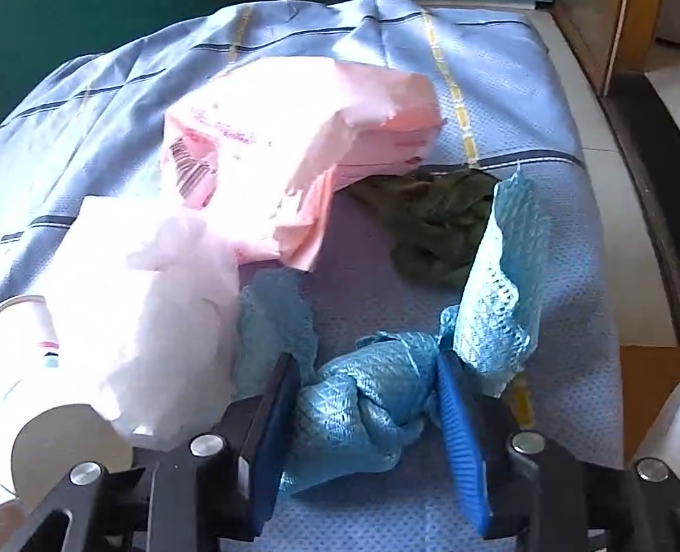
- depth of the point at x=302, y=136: 0.124 meters
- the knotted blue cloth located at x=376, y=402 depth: 0.102 meters
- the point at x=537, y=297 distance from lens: 0.107 meters
